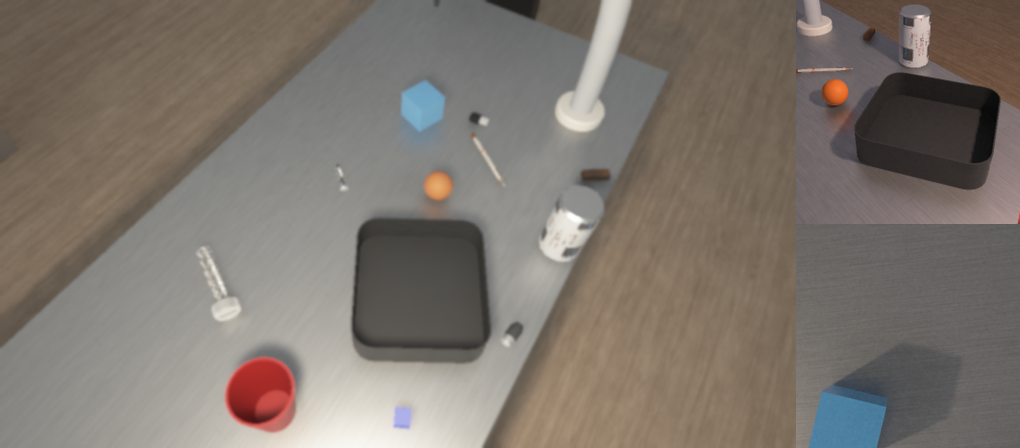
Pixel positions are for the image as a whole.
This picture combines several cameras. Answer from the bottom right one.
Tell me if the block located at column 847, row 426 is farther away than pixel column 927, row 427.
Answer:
no
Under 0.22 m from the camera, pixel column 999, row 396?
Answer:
no
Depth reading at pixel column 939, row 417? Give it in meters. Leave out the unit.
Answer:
0.369
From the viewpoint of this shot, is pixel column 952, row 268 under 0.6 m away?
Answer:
yes
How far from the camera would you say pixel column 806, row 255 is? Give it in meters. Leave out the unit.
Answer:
0.368
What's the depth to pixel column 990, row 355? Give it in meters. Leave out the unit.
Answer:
0.373
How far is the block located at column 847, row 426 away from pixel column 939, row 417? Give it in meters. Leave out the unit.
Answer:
0.100
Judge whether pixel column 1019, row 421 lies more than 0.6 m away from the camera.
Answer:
no
